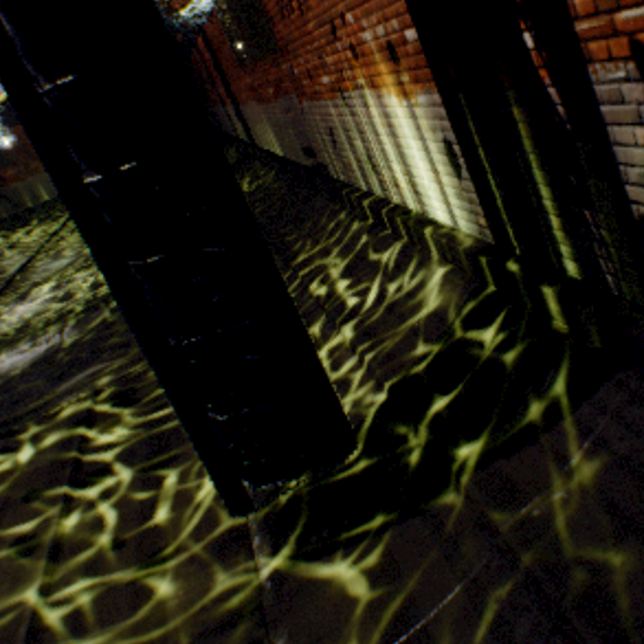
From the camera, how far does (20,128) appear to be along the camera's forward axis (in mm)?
33335

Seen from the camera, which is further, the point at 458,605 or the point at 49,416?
the point at 49,416

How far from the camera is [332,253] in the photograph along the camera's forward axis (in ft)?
27.9

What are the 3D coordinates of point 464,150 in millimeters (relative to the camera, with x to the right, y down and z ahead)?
(1027, -1231, 4790)

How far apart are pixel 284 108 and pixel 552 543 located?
10.1 metres

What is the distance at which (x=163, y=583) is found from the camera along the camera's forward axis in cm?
480

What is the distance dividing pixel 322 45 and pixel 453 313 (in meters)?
3.70

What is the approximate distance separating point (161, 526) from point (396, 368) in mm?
1918

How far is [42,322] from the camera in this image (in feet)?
46.8

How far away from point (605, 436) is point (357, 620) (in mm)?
1516

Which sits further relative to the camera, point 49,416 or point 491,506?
point 49,416

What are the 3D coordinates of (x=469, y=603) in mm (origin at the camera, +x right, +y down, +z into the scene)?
(699, 1237, 3382)

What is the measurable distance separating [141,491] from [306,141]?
7782 mm

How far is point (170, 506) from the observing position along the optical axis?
18.4 ft

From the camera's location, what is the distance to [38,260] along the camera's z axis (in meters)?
23.1

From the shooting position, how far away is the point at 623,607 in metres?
2.74

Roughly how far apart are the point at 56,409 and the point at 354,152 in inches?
162

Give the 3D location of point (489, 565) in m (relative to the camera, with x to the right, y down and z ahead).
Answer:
(0.81, 1.10, 3.43)

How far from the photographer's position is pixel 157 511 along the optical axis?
561 cm

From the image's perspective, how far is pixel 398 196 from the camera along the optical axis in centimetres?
725
